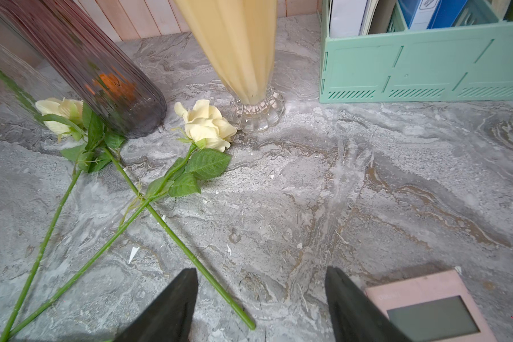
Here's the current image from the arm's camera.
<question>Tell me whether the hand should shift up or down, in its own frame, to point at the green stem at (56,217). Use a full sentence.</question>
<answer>To aim directly at the green stem at (56,217), the end effector must shift, in its own frame, down.</answer>
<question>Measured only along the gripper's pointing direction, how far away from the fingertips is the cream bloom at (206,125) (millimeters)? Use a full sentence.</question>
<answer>Along the gripper's pointing direction, the cream bloom at (206,125) lies ahead of the fingertips by 186 mm.</answer>
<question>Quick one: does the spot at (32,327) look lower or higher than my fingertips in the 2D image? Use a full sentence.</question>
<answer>The spot at (32,327) is lower in the 2D image.</answer>
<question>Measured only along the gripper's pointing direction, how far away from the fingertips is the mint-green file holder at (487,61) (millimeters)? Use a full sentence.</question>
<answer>Along the gripper's pointing direction, the mint-green file holder at (487,61) lies ahead of the fingertips by 175 mm.</answer>
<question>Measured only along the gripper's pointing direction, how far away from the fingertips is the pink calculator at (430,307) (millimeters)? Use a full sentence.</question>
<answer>Along the gripper's pointing direction, the pink calculator at (430,307) lies ahead of the fingertips by 32 mm.</answer>
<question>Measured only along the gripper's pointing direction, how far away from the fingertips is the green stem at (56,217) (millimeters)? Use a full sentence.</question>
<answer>Along the gripper's pointing direction, the green stem at (56,217) lies ahead of the fingertips by 150 mm.</answer>
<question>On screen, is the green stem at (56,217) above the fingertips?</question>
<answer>Yes.</answer>
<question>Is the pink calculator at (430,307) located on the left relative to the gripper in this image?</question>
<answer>No</answer>
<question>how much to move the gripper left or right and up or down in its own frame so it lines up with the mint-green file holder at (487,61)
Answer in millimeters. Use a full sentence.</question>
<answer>To center the mint-green file holder at (487,61) on the tool axis, the gripper moves 244 mm to the right and 92 mm up.</answer>
